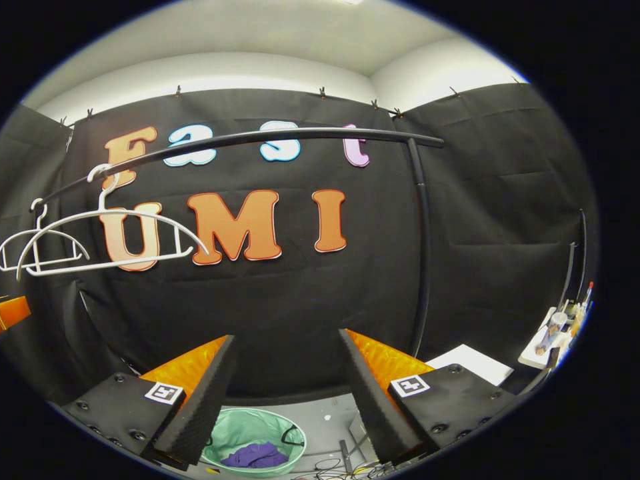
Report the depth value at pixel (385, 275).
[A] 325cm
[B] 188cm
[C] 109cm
[C] 109cm
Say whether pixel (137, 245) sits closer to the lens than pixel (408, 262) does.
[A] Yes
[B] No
[A] Yes
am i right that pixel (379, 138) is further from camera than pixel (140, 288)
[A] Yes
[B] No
[B] No
